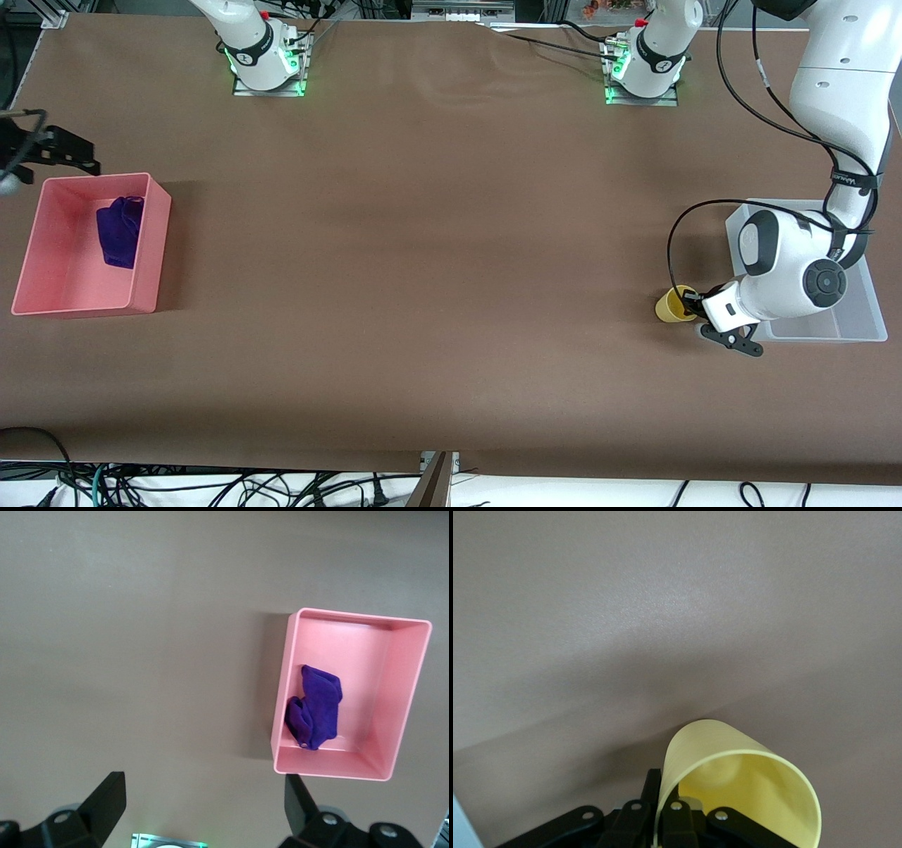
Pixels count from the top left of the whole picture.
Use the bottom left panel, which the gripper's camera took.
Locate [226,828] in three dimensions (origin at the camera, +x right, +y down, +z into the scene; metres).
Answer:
(0.002, 0.379, 0.692)

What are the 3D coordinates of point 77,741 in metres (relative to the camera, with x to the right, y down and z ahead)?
(-0.346, 0.142, 0.629)

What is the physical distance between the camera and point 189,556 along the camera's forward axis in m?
0.535

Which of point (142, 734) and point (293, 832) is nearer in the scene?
point (293, 832)

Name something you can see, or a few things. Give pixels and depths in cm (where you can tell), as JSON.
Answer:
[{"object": "cloth", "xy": [317, 708], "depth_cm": 55.6}, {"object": "bin", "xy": [350, 619]}]

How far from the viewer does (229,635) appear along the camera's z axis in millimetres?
574

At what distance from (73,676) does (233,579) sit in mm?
402

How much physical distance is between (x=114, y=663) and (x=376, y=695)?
1.917 feet

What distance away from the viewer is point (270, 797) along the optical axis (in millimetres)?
671

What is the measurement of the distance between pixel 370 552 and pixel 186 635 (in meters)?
0.406

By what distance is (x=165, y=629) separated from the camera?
0.569m

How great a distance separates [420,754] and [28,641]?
927 mm

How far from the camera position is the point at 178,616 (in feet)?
1.846

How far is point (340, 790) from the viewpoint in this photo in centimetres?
66.7

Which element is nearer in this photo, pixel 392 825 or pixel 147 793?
pixel 392 825

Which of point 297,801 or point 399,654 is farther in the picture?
point 399,654

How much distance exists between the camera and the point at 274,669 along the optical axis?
593mm

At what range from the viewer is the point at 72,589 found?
1.798 ft
